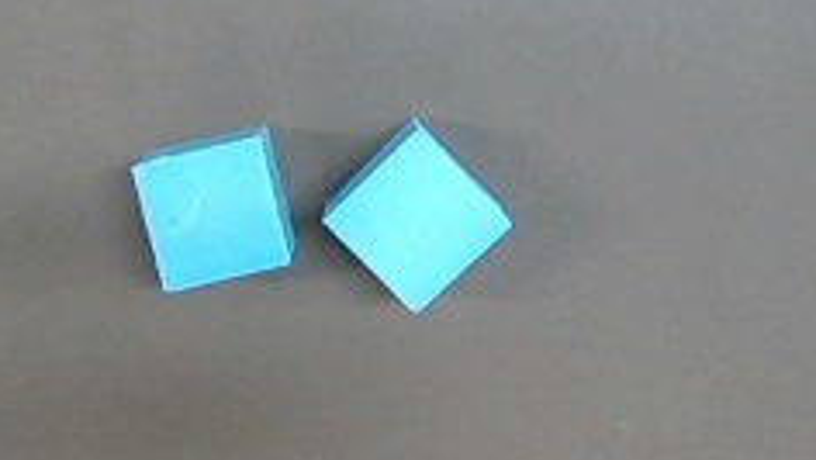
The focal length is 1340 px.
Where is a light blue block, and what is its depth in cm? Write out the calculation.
Position in the image: (413, 212)
Endpoints: (366, 167), (466, 267)
Apparent size = √((466 - 366)² + (267 - 167)²) = 141 px
Actual size ≈ 6.4 cm
Depth = focal length · actual size / apparent size = 1340 · 6.4 / 141 = 60.8 cm
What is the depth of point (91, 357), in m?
0.68
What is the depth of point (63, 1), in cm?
64.6
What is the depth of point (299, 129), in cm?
64.9
